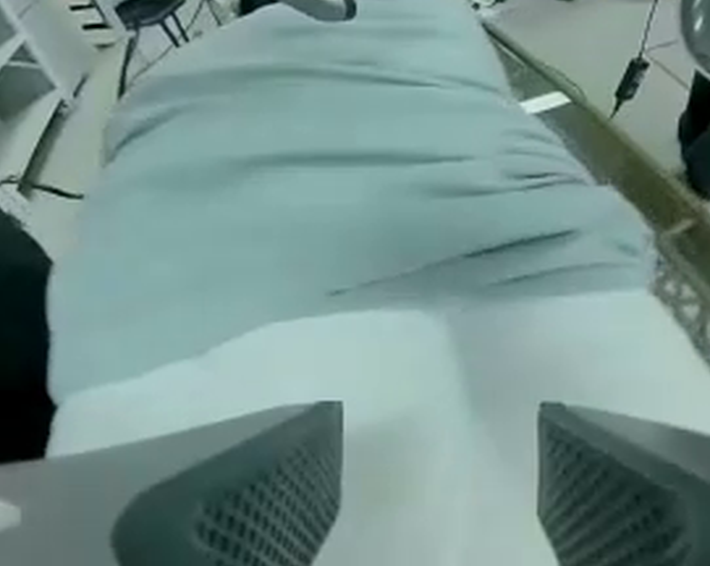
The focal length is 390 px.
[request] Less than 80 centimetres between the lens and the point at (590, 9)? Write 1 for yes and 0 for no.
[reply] 0
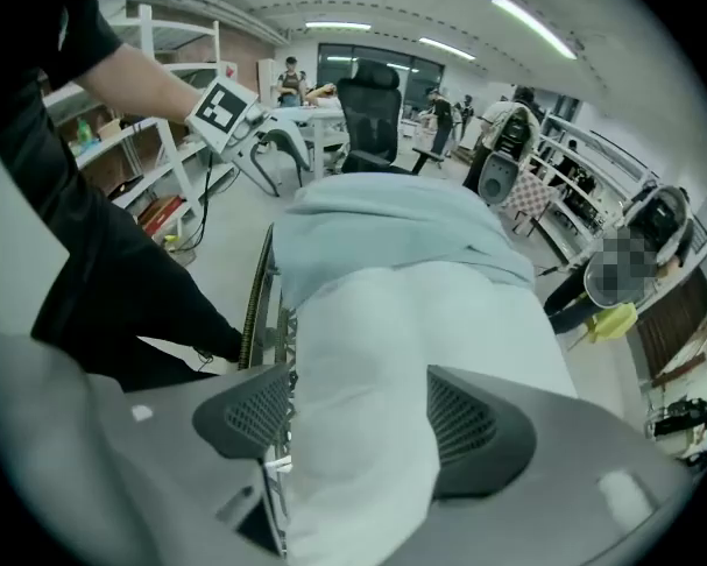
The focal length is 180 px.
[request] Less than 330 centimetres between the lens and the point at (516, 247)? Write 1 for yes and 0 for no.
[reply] 1
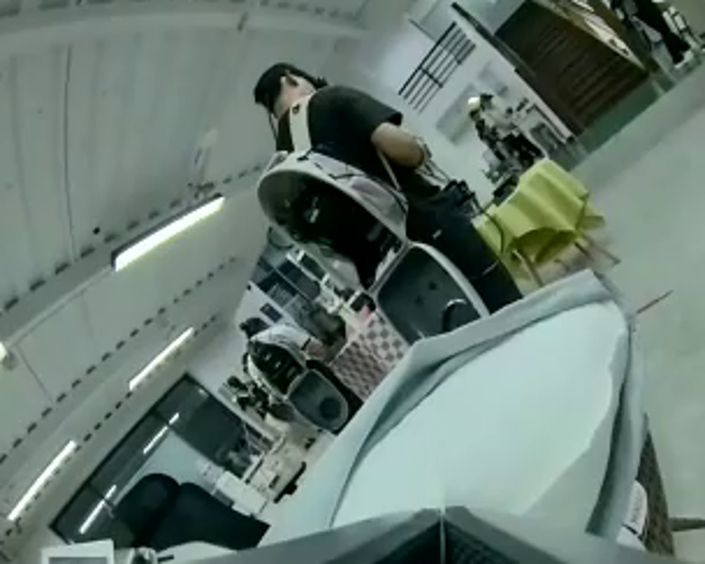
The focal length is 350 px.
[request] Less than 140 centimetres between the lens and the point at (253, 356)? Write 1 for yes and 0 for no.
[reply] 0
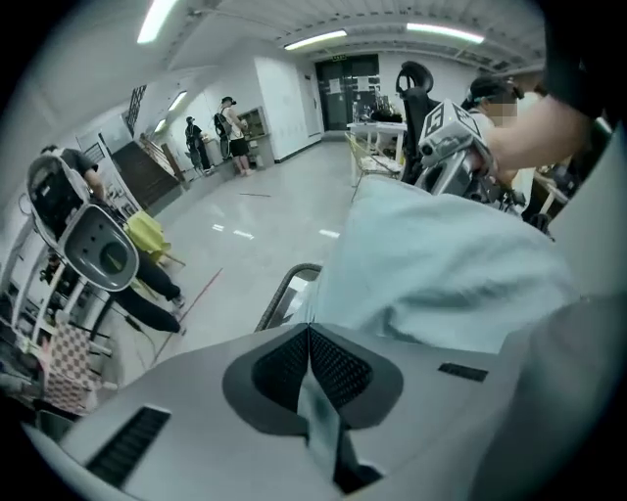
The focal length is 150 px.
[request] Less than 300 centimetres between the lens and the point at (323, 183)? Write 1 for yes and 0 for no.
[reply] 1
